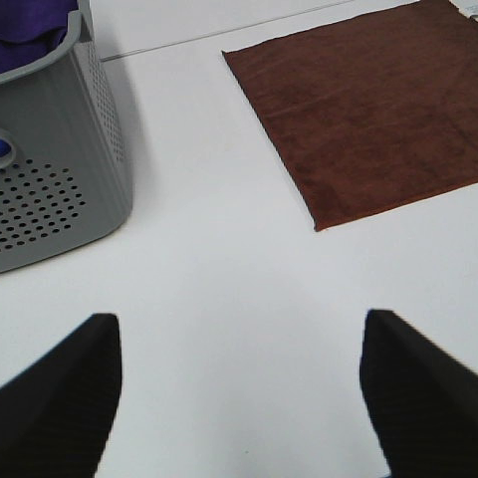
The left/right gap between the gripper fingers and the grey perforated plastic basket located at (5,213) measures 18 cm to the left.
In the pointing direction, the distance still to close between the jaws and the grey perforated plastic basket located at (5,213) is 28 cm.
